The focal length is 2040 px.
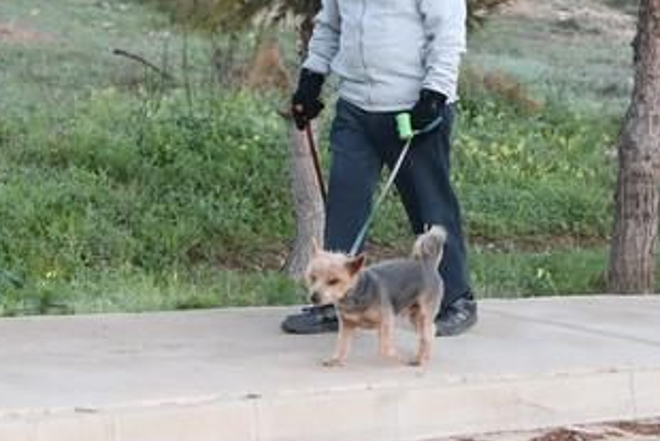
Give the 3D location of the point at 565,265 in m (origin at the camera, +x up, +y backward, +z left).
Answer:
(-0.30, -13.76, -1.58)

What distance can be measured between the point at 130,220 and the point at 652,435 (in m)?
6.03

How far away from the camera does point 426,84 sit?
27.4 ft

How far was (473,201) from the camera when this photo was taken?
1543cm

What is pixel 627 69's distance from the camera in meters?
25.1

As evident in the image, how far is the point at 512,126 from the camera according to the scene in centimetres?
1804

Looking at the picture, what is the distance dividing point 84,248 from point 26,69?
6.88m

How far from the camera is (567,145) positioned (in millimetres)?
17619

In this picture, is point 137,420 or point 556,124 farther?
point 556,124

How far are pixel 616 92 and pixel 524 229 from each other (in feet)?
25.1

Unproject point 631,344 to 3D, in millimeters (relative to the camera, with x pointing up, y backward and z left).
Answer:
(-540, -8947, -1317)

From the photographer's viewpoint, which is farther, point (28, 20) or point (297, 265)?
point (28, 20)

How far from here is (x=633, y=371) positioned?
8201 mm

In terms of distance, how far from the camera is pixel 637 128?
42.6 feet

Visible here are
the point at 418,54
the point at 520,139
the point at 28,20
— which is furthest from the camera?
the point at 28,20

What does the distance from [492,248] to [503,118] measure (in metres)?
3.89

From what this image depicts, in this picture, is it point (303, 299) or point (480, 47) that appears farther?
point (480, 47)

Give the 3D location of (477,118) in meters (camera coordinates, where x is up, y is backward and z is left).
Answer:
(0.91, -18.11, -1.31)

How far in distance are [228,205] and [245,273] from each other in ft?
3.73

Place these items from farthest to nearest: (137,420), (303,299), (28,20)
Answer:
(28,20) > (303,299) > (137,420)

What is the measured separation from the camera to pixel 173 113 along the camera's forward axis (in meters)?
15.6

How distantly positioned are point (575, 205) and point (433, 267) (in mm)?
7947

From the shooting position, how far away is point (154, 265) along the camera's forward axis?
12674 mm
